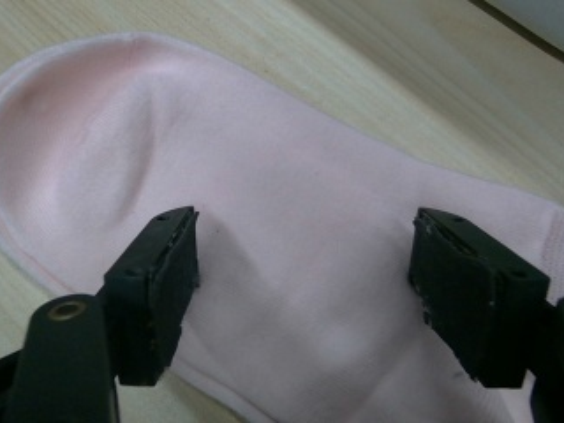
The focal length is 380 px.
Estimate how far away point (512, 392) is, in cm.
8.8
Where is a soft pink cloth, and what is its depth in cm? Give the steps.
Pixel: (127, 127)
Opposite edges: (222, 399), (332, 120)
Apparent span = sqrt((332 - 222)^2 + (399 - 120)^2) = 300 px
True span: about 9.0 cm
Depth = focal length * true span / apparent span = 380 * 9.0 / 300 = 11.4 cm
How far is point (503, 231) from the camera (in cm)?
11.5
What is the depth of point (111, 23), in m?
0.137
